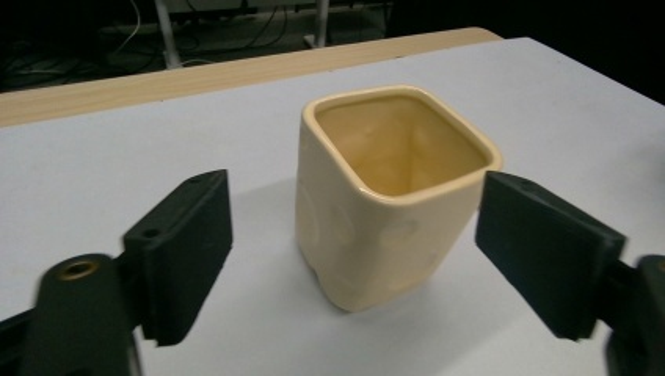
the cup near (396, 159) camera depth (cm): 22.8
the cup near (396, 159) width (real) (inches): 4.0
